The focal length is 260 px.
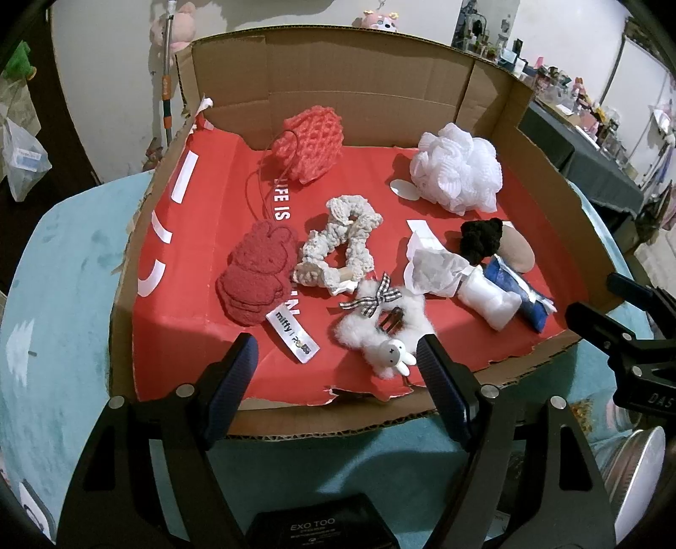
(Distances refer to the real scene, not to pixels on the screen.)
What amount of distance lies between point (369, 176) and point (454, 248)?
0.347 feet

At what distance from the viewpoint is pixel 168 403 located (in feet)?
0.202

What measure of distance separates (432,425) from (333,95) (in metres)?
0.287

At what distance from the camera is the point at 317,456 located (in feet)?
0.394

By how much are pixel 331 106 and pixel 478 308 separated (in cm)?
22.8

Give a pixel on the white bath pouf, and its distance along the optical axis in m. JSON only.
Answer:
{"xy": [456, 169], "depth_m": 0.191}

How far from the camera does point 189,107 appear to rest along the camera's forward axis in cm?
16.7

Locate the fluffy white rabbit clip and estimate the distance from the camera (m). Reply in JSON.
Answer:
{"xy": [382, 325], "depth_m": 0.151}

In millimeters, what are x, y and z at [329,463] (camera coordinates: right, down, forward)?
(-4, 110, 119)

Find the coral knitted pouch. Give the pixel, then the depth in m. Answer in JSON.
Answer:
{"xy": [310, 144], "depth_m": 0.200}

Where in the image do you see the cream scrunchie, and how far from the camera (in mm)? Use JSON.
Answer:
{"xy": [338, 249], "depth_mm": 188}

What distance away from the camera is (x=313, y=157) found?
204mm

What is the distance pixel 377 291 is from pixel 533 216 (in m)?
0.214

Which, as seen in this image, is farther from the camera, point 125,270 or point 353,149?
point 353,149

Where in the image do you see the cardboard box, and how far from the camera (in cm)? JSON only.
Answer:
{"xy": [338, 80], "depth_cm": 20.2}

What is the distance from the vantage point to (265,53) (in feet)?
0.542

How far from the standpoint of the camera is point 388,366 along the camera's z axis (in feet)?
0.436

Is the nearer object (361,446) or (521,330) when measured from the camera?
(361,446)

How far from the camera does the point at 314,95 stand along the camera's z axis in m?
0.212

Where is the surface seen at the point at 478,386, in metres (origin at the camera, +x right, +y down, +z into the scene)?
(0.047, 0.039, 0.071)

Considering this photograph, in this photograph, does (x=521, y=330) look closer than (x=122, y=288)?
No

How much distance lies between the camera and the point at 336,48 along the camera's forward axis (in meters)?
0.172

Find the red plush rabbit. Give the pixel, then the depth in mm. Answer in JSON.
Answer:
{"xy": [253, 270], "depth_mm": 147}
